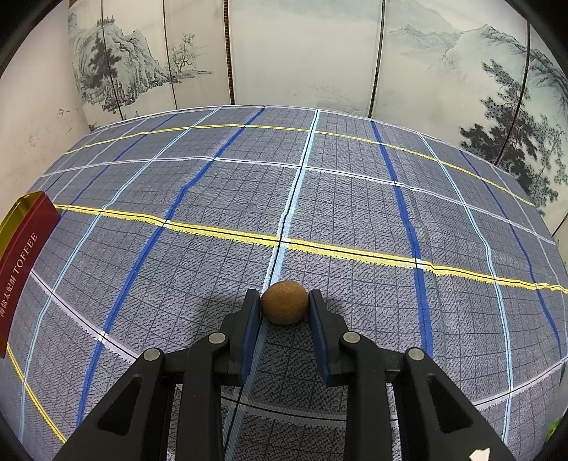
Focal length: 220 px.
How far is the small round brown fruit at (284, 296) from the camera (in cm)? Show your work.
Physical size ~ 2.3 cm
Endpoints: (284, 280), (284, 324)
Apparent size = 324 - 280 = 44 px
Distance = focal length * physical size / apparent size = 220 * 2.3 / 44 = 11.5 cm
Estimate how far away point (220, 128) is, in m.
0.30
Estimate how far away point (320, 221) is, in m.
0.17
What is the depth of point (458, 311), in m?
0.11
